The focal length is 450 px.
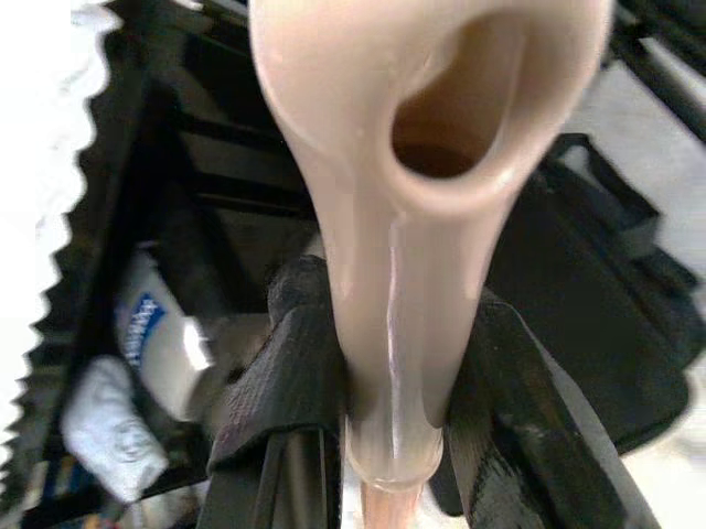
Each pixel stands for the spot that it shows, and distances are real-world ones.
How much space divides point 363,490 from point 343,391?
0.050 metres

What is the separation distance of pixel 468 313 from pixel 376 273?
0.015 metres

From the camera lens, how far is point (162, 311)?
0.684 m

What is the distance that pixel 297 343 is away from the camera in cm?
6.7

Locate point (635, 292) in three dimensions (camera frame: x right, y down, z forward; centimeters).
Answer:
(30.5, 2.8, 48.2)

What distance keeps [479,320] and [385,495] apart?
2.04 inches

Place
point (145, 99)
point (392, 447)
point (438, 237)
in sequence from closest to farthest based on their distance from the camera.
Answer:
1. point (438, 237)
2. point (392, 447)
3. point (145, 99)

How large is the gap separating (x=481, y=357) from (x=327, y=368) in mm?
22

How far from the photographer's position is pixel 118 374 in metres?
0.815

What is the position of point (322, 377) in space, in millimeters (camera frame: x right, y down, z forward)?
(-4, 15, 62)

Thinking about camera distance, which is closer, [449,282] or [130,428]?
[449,282]

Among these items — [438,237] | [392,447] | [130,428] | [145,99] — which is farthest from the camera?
[130,428]

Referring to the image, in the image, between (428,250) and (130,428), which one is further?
(130,428)

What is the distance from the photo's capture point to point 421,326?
0.062 m

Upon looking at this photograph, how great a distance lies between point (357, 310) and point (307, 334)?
10mm

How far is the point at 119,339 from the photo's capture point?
2.494 ft

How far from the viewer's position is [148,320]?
0.699m

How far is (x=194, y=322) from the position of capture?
0.665 m

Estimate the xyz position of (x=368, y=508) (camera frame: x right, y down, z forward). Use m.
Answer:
(0.004, 0.058, 0.107)

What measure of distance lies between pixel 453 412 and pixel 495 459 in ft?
0.061

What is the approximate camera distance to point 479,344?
66mm

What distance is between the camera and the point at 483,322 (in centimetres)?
7.0

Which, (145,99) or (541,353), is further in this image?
(145,99)
